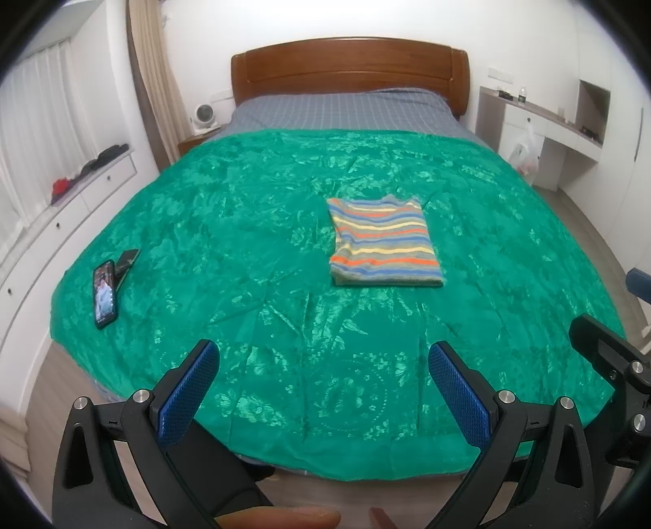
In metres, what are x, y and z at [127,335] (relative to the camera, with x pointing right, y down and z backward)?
(-0.344, 0.114, -0.333)

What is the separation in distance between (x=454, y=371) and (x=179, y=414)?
0.322 ft

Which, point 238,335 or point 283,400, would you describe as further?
point 238,335

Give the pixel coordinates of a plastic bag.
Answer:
[525, 157]

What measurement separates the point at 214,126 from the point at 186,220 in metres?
1.743

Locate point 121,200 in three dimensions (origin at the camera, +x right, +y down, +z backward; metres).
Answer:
(-1.637, -0.574, -1.502)

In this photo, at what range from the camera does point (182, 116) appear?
1734 millimetres

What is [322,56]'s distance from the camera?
1.298 meters

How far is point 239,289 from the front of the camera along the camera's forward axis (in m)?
0.391

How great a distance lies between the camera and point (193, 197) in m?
0.640

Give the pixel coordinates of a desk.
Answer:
(545, 122)

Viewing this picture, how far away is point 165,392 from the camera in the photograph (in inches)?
2.56

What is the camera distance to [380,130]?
98.9 centimetres

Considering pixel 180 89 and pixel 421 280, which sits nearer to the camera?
pixel 421 280

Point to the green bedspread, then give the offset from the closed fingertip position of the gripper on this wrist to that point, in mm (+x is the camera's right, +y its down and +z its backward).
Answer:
(252, 212), offset (-159, -168, -417)

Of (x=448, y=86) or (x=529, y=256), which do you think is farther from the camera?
(x=448, y=86)

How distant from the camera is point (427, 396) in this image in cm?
25.9

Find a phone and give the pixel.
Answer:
(103,293)

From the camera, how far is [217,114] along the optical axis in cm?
177.3

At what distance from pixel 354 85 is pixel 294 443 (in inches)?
75.32

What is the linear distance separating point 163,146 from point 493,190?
238.8 cm

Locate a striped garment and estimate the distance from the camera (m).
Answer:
(384,242), 0.420 m
